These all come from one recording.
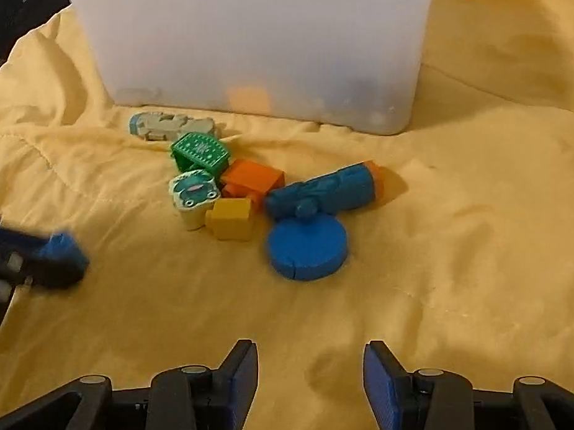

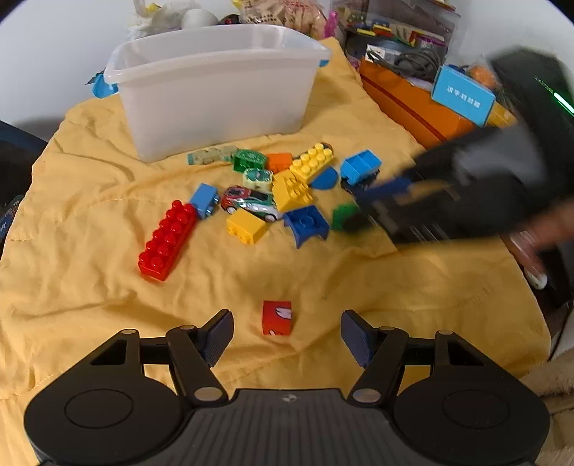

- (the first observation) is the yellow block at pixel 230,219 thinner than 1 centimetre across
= nope
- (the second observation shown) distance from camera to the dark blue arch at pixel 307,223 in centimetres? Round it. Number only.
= 24
